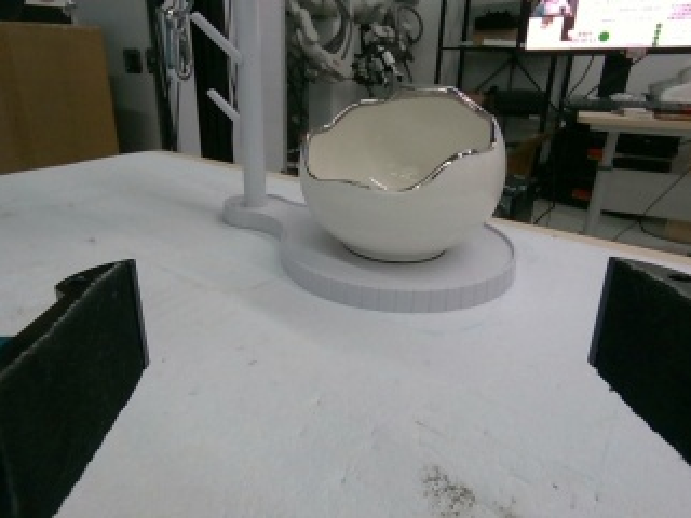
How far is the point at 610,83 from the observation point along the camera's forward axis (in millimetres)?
1551

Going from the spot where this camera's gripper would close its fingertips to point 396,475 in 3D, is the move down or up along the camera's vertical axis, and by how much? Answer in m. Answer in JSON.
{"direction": "down", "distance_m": 0.072}

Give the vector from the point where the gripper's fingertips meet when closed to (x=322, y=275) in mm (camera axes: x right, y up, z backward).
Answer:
(-16, -4, -177)

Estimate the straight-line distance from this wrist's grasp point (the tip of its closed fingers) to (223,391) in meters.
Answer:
0.12

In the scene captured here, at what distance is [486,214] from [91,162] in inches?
22.21

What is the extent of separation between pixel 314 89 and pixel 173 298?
120.78 inches

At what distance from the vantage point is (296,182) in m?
0.55

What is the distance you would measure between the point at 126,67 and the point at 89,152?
1.759 ft

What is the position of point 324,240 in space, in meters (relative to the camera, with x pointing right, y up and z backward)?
(-0.015, 0.013, -0.341)

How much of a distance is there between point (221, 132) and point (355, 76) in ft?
5.68

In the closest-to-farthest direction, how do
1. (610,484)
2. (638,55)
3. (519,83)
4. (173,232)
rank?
1. (610,484)
2. (173,232)
3. (638,55)
4. (519,83)

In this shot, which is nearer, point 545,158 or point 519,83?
point 545,158

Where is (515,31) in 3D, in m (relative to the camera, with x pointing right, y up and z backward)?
(0.958, 1.295, -2.711)

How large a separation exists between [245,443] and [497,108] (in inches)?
117.77

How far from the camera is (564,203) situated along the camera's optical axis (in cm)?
263.4

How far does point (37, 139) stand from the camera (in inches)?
69.41

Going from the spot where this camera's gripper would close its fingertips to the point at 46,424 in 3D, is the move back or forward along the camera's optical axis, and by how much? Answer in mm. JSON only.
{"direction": "back", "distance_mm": 56}

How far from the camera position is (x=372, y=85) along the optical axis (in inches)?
123.35

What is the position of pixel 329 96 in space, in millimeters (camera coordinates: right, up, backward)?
(-111, 1075, -3088)

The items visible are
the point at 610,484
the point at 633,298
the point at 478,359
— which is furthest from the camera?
the point at 478,359

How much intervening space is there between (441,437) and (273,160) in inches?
102.04

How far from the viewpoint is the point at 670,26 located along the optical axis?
1.38m

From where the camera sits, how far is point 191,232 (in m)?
0.39

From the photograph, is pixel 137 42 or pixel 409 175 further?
pixel 137 42

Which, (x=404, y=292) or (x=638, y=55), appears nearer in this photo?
(x=404, y=292)

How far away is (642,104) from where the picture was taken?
4.346 ft

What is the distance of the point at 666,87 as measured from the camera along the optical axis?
147.9 cm
